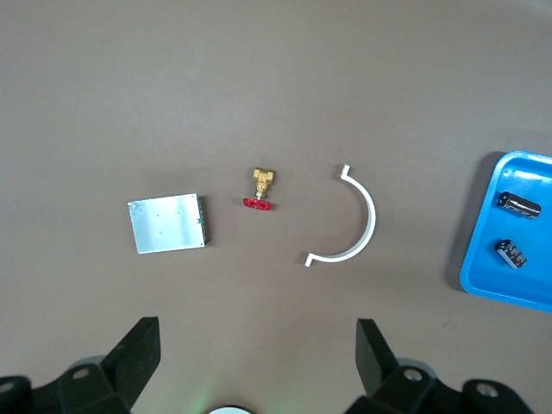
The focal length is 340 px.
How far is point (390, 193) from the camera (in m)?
0.612
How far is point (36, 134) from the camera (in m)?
0.635
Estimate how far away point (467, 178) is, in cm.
59.9
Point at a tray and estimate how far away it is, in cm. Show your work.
Position in the image: (525, 288)
Edges: (505, 154), (505, 302)
Apparent size = 302 - 154 = 148 px
True size: about 26.3 cm
Distance = focal length * true size / apparent size = 340 * 26.3 / 148 = 60.4 cm
